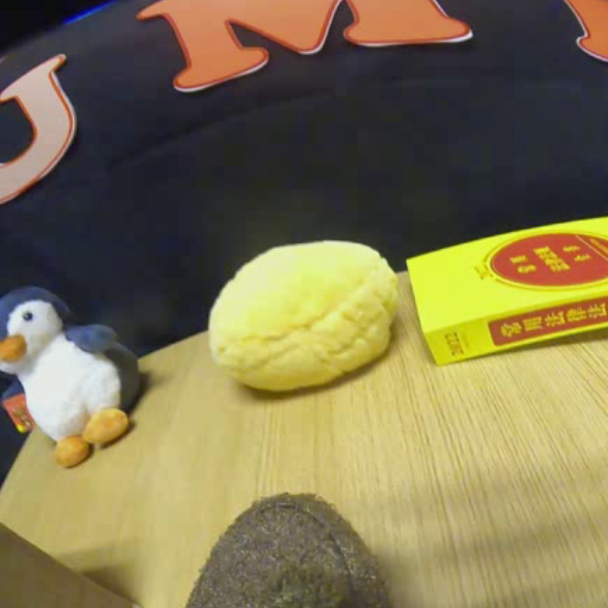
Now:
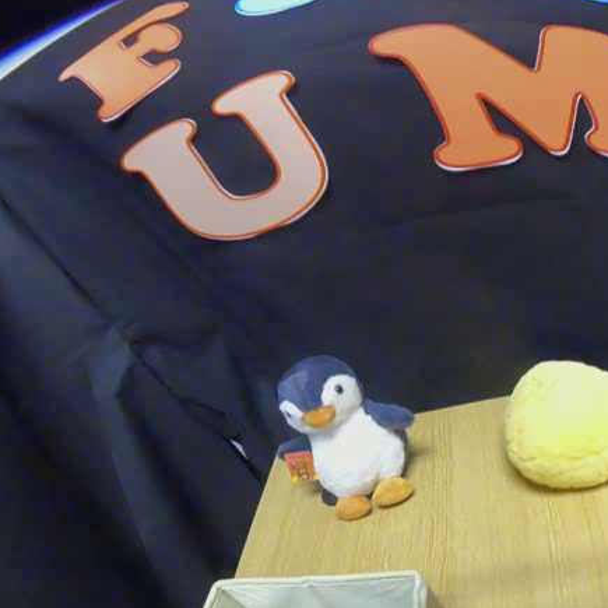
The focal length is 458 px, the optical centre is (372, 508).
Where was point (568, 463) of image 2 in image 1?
[265, 346]
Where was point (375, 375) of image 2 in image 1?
[137, 313]
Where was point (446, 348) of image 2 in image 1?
[202, 270]
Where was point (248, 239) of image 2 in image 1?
[12, 200]
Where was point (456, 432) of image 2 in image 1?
[197, 353]
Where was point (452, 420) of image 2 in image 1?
[198, 341]
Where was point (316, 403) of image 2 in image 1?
[3, 334]
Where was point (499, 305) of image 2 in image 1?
[252, 211]
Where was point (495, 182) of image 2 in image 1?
[242, 94]
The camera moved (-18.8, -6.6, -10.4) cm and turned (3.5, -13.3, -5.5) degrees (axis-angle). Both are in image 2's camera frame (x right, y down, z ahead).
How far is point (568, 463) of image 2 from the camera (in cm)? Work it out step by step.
Same point in image 1: (265, 346)
Lens distortion: too large to triangulate
Depth by eye ≈ 43.2 cm
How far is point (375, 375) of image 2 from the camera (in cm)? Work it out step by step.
Same point in image 1: (137, 313)
Lens distortion: too large to triangulate
Depth by eye ≈ 76.9 cm
